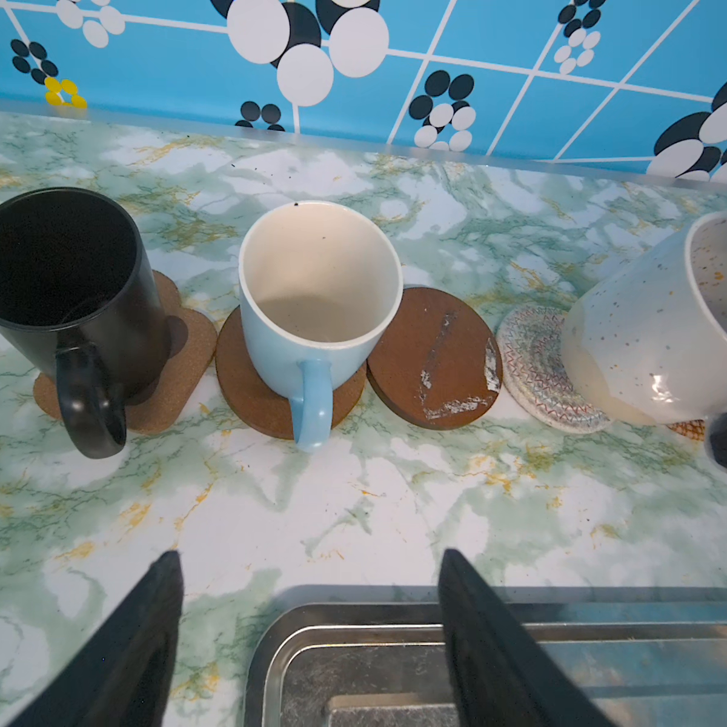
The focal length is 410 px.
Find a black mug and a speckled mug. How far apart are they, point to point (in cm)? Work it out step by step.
Black mug: at (55, 266), depth ~ 24.2 cm
Speckled mug: at (713, 329), depth ~ 18.1 cm
Difference in the image plane ~ 33.3 cm
Depth difference = 24.2 - 18.1 = 6.1 cm
Distance = sqrt(difference in the image plane**2 + depth difference**2) = sqrt(33.3**2 + 6.1**2) = 33.9 cm
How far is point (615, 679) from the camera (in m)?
0.24
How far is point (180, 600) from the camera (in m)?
0.10
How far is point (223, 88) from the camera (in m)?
0.41
